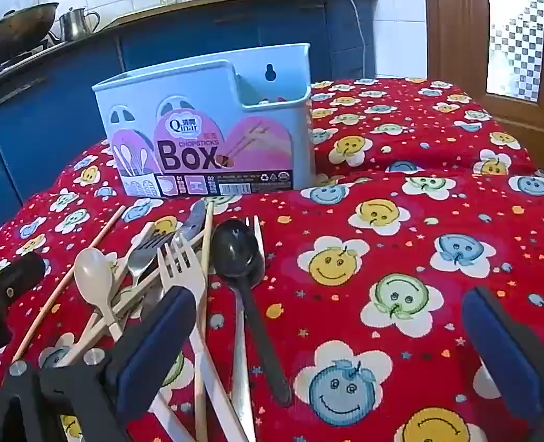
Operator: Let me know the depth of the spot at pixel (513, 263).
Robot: About 13.9 cm
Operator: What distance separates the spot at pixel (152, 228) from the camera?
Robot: About 23.7 cm
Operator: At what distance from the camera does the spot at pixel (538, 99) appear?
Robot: About 95.8 cm
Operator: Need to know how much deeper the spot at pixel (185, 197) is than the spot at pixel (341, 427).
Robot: About 17.3 cm
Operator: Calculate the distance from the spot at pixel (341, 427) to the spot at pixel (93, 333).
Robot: About 13.5 cm
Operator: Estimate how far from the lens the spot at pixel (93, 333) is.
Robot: About 15.3 cm
